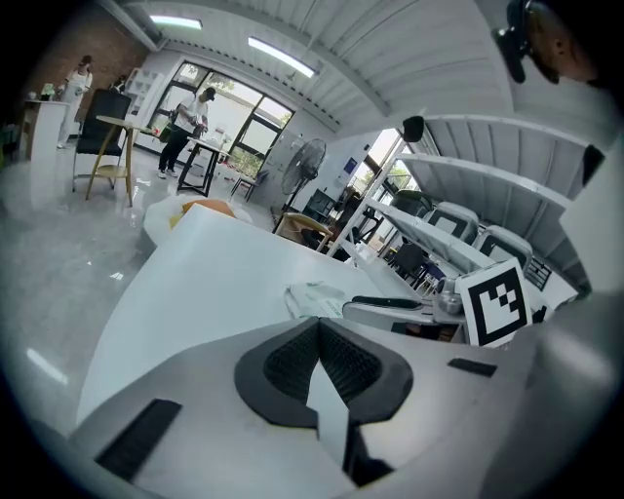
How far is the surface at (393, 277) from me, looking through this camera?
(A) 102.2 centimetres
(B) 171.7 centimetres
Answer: A
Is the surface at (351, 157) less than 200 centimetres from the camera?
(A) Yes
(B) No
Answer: B
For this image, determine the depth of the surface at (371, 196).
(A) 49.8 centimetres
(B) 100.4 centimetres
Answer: B
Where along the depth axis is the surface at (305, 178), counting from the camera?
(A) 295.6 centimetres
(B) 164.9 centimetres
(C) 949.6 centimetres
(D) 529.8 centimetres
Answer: B
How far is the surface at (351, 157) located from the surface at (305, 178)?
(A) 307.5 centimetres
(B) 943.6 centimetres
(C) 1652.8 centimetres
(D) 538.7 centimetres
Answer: A
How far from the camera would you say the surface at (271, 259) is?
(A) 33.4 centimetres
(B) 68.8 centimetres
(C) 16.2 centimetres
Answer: A
